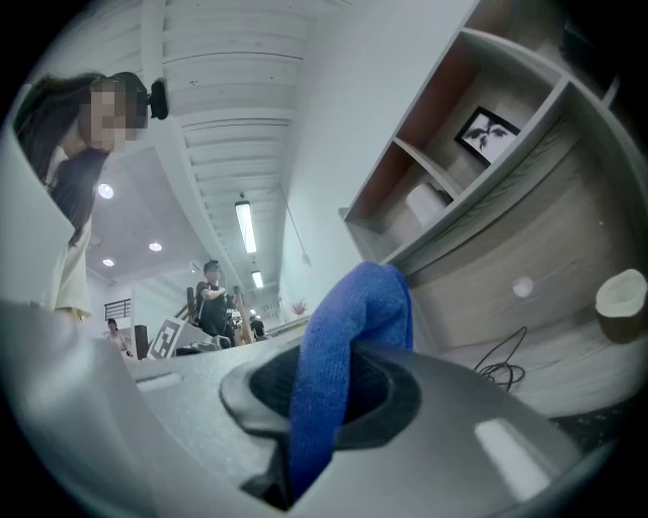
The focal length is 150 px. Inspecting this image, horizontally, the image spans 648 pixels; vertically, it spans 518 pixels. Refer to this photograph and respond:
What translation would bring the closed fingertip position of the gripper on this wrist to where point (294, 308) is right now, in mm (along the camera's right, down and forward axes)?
(-341, 501, 1560)

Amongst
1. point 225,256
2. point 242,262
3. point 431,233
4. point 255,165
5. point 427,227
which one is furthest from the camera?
point 242,262

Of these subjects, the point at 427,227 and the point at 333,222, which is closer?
the point at 427,227

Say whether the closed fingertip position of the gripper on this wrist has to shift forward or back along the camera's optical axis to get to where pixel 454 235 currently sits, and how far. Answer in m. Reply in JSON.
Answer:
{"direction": "forward", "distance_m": 0.211}

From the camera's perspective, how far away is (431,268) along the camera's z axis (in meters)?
0.41

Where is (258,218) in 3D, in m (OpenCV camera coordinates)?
(-1.180, -0.738, 2.547)

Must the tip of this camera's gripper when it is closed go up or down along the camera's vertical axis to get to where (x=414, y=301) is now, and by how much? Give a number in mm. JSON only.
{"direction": "down", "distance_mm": 92}

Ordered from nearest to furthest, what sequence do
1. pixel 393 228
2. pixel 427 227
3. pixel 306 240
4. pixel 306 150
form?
pixel 427 227, pixel 393 228, pixel 306 150, pixel 306 240

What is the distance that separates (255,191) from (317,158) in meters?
1.50

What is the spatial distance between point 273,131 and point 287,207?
96.7 centimetres

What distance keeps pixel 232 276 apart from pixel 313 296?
9.146 feet

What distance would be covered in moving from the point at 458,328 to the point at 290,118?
2.05 m

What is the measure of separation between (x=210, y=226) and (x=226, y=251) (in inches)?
42.36

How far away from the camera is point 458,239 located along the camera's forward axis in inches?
12.27

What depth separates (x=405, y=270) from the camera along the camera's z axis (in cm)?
48.2

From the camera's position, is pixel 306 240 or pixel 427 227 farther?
pixel 306 240

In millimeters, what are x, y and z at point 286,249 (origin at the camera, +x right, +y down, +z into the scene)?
(-655, -168, 2524)

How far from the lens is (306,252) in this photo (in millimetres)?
1587

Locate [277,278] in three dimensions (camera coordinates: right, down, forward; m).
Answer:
(-1.241, 0.515, 3.918)

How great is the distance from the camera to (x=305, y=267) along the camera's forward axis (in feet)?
5.65

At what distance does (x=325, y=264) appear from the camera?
1.21 m

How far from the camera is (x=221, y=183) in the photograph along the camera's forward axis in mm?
1708

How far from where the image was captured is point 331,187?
2.962 feet

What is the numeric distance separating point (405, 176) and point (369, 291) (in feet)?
1.59

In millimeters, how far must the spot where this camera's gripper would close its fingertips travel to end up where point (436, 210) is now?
348

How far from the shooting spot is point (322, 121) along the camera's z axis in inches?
31.81

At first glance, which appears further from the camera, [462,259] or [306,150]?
[306,150]
